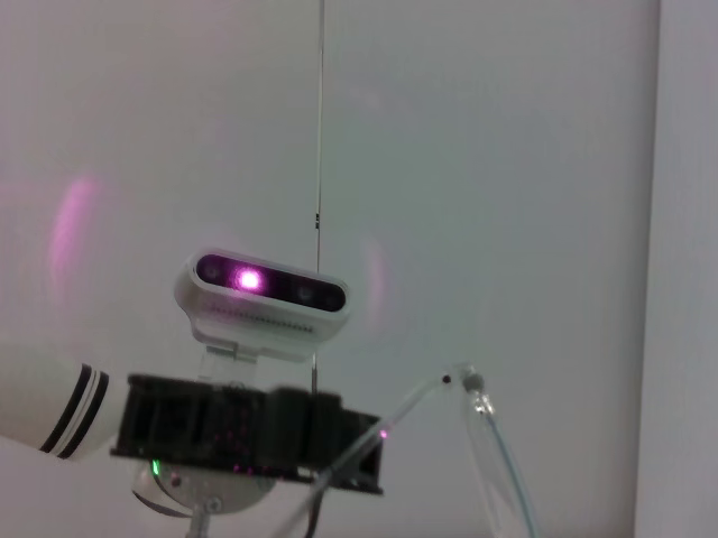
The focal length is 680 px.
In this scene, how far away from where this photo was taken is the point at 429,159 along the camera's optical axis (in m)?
0.761

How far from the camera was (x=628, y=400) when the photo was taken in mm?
795

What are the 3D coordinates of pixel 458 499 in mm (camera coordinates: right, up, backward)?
(109, -272, -811)

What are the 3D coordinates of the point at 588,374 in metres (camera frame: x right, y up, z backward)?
(0.257, -0.121, -0.793)

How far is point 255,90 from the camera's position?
2.432ft

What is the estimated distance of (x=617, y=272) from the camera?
77.5cm

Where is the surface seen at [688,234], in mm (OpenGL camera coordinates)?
(308, 34, -657)

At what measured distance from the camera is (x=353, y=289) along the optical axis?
77.9 centimetres

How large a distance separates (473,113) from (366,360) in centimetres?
30.5

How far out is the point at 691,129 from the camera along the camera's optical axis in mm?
657

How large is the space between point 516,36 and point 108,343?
560 mm

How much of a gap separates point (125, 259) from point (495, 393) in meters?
0.448

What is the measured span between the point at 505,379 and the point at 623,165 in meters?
0.276

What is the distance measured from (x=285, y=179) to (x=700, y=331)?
0.447 meters

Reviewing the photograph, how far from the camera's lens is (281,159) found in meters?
0.753

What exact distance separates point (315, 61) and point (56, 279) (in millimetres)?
369

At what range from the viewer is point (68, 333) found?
2.469 feet

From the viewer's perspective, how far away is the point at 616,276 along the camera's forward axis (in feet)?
2.543
